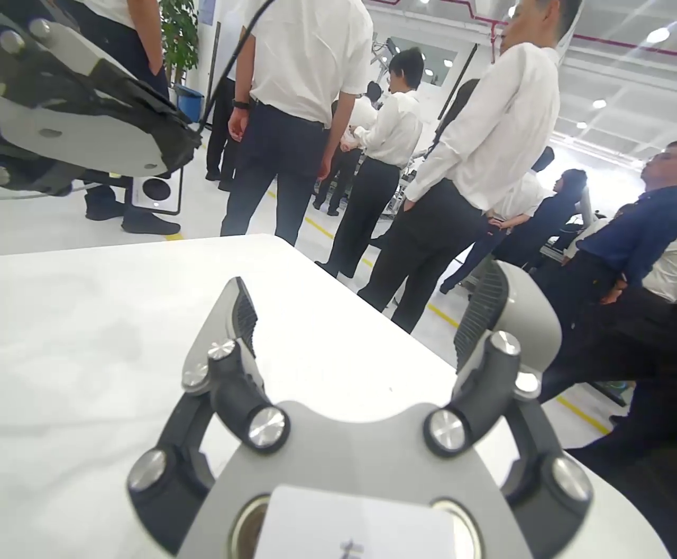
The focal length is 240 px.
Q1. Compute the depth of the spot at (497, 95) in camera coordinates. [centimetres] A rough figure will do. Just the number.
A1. 75

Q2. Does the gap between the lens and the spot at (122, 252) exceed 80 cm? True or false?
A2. false

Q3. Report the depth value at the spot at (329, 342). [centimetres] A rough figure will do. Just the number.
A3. 46

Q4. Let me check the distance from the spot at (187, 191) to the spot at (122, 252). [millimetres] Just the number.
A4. 2313

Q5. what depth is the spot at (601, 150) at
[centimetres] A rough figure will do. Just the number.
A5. 419

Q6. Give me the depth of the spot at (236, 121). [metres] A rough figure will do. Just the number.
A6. 1.09

